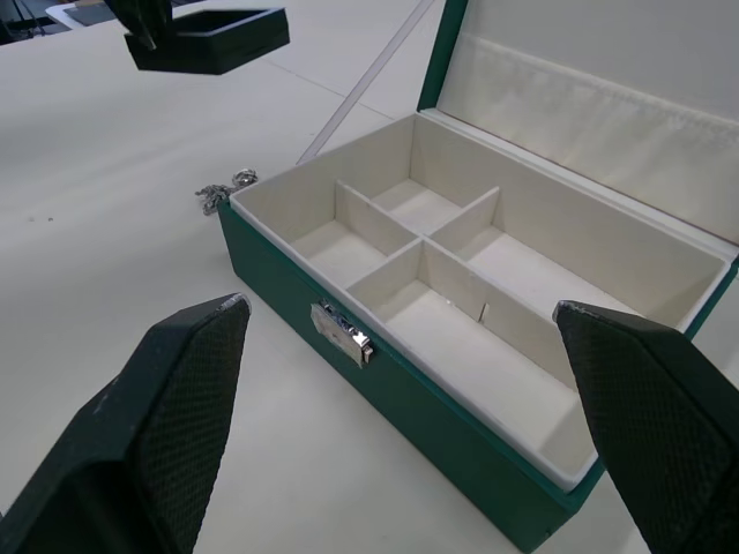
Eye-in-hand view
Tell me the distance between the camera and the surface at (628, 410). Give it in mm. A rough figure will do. 77
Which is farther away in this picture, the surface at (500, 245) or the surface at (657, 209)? surface at (500, 245)
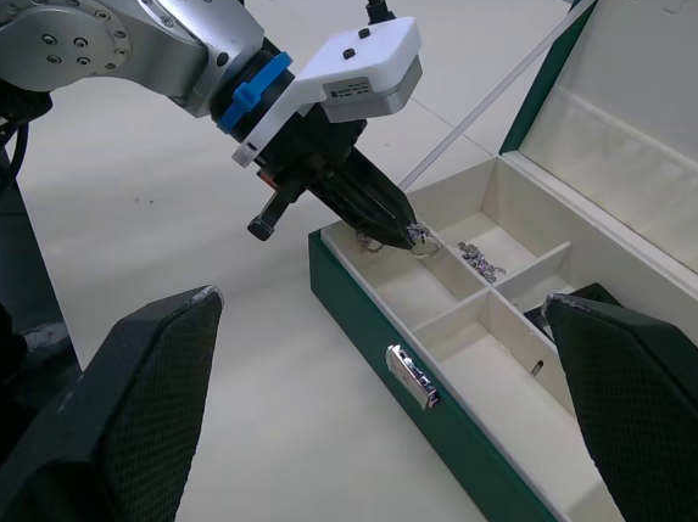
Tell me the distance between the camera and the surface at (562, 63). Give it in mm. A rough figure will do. 334
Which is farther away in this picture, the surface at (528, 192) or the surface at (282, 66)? surface at (528, 192)
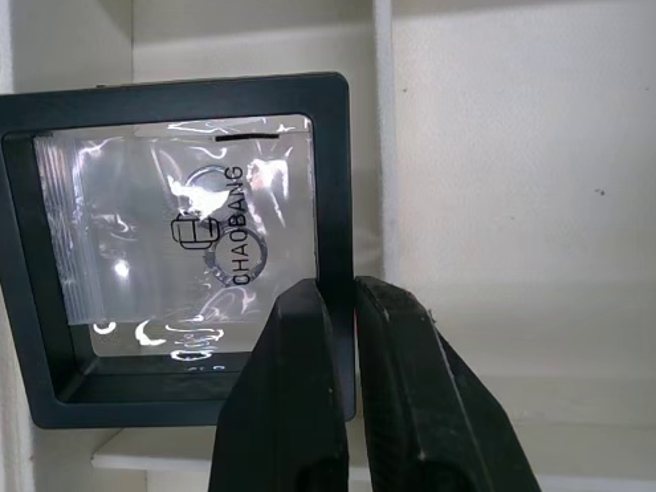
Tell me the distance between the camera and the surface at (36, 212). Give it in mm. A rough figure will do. 98
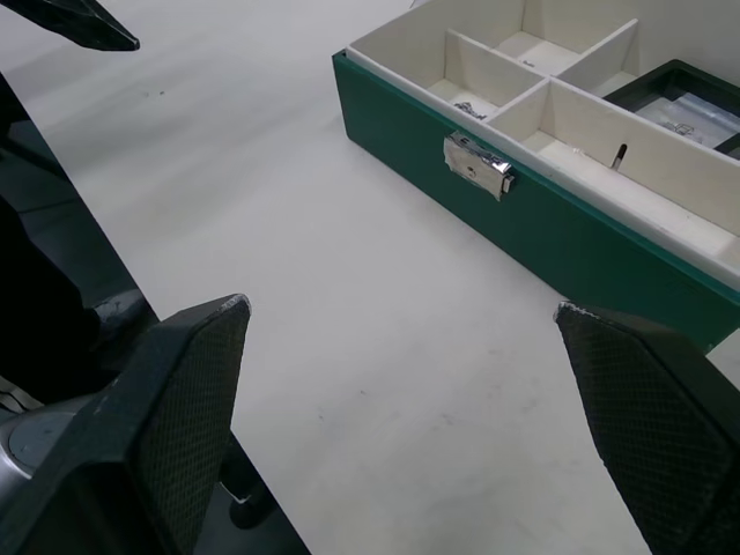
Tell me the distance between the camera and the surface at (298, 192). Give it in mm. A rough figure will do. 272
